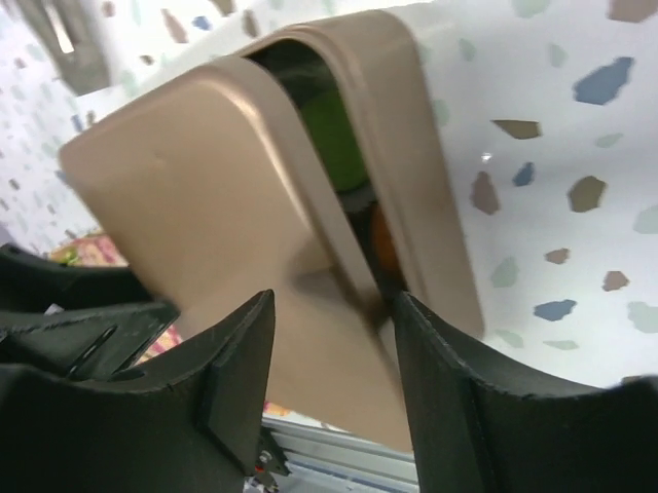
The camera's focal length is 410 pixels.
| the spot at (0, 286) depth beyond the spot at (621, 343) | 8 cm. |
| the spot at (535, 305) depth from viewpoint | 20 cm. |
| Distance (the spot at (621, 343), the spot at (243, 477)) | 18 cm. |
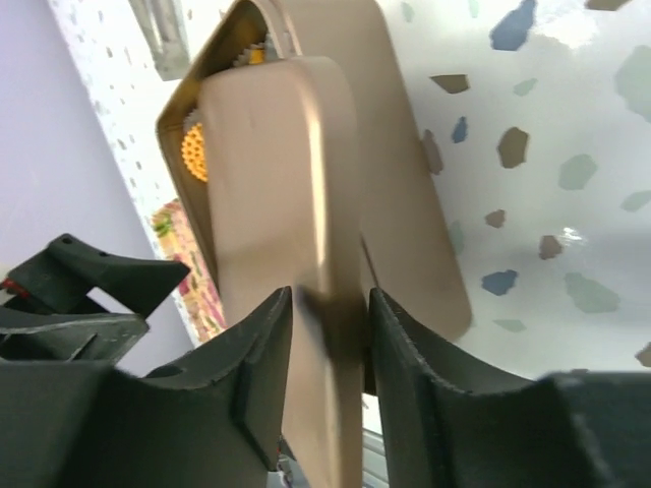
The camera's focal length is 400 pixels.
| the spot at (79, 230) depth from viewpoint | 69 cm. |
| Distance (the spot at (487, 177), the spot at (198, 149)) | 21 cm. |
